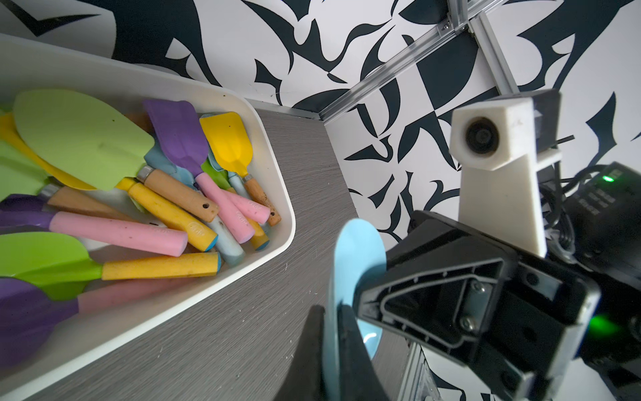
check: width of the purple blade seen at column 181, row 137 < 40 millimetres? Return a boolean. false
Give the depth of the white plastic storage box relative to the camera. 165 millimetres
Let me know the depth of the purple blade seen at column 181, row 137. 290 millimetres
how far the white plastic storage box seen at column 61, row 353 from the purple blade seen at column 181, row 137 218 millimetres
